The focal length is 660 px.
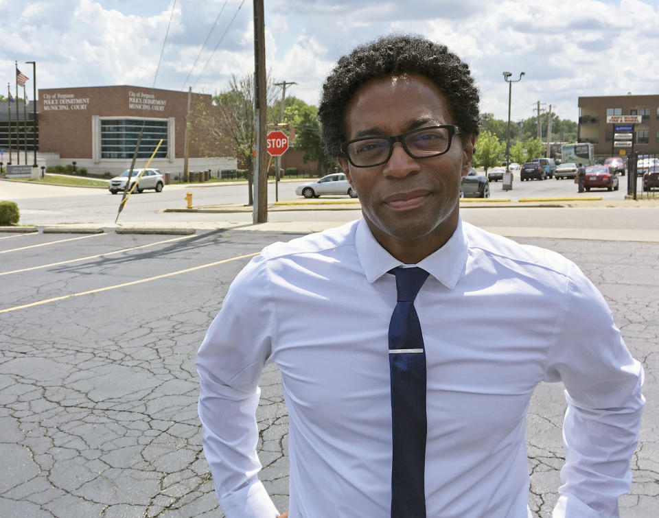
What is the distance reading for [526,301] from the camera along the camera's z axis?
163cm

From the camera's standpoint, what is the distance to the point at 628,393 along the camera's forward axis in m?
1.74

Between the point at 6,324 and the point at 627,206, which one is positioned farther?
the point at 627,206

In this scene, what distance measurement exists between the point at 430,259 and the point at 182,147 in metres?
64.9

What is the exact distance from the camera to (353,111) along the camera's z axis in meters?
1.79

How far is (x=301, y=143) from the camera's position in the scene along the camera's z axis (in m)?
65.9

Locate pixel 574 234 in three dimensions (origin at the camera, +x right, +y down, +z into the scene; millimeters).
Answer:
(5176, -507, 13898)

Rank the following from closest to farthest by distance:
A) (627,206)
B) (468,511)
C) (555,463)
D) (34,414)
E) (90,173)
(468,511)
(555,463)
(34,414)
(627,206)
(90,173)

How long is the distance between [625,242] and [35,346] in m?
10.7

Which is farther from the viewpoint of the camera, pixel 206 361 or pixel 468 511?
pixel 206 361

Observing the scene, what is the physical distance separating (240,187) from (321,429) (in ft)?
158

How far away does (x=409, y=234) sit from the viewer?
168cm

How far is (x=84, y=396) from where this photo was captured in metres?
5.16

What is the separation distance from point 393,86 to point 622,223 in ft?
50.2

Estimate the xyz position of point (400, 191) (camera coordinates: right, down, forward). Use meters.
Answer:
(0.18, -0.17, 1.68)

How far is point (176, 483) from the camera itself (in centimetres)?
378

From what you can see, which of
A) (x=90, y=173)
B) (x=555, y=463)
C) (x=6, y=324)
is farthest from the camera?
(x=90, y=173)

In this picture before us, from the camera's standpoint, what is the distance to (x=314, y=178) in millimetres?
66812

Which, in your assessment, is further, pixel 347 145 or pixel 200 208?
pixel 200 208

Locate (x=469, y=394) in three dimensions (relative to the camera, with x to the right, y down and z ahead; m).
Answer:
(0.33, 0.33, 1.58)

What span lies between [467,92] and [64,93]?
64.9 meters

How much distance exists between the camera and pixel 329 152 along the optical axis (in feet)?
6.73

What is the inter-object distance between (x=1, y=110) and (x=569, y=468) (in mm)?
72263
